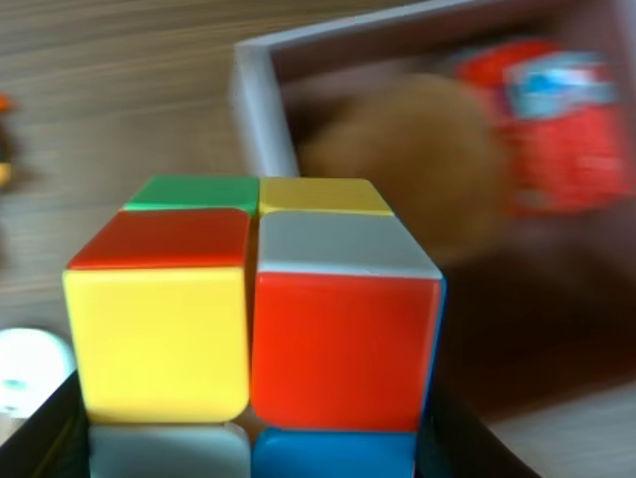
The cube near (152,278) or the brown plush: which one is nearer the camera? Tell me briefly.
Answer:
The cube.
What does the cube near (152,278) measure across? Tell me briefly.
Answer:
I'd estimate 2.3 cm.
How far are the cube near (152,278) and the brown plush near (407,139) from each other? Tell me briefly.
Answer:
Straight line: 18.9 cm.
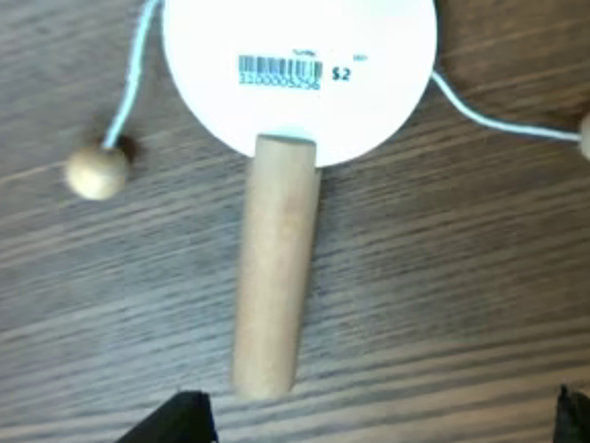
What does the wooden stick measure across? Tell me briefly.
Answer:
I'd estimate 1.4 cm.
How far are the wooden stick near (284,174) and the white disc rattle near (297,1) from each other? Tell me briefly.
Answer:
Straight line: 3.2 cm.
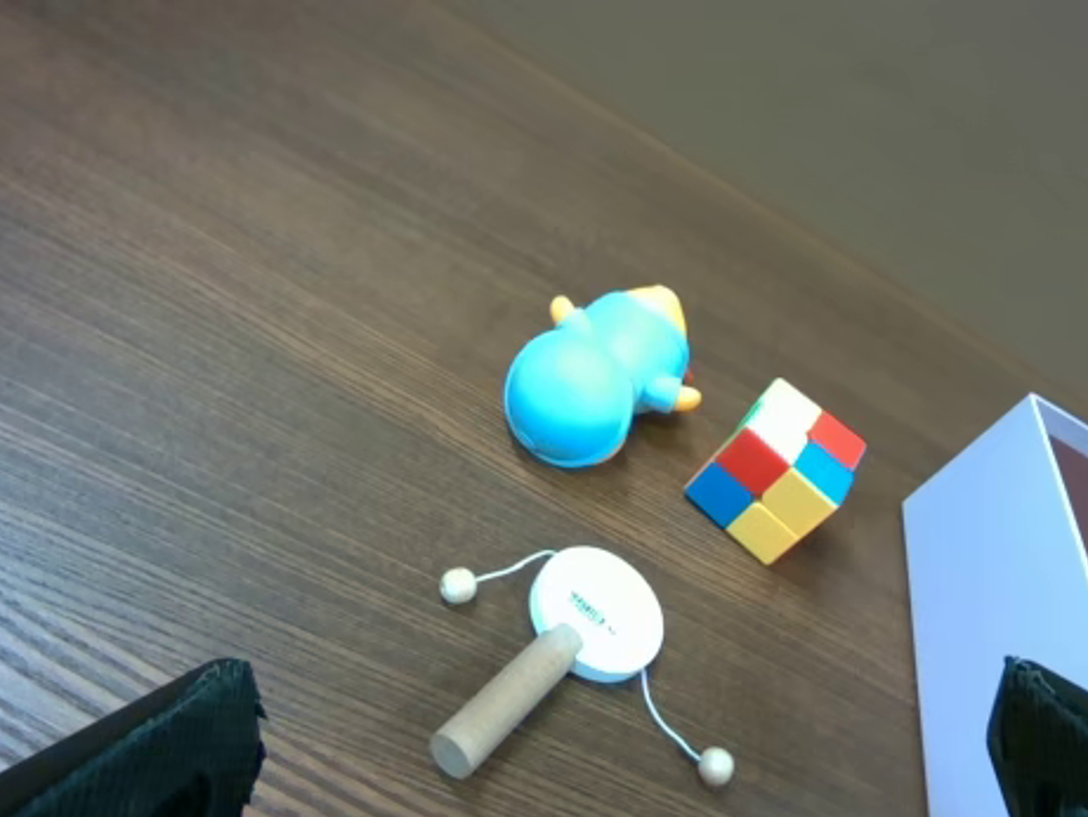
What does the colour cube measure across? Tell me briefly.
Answer:
I'd estimate 6.8 cm.
How far are the white disc rattle near (593,603) and the colour cube near (772,485) from each other? Tell me briefly.
Answer:
Straight line: 9.2 cm.
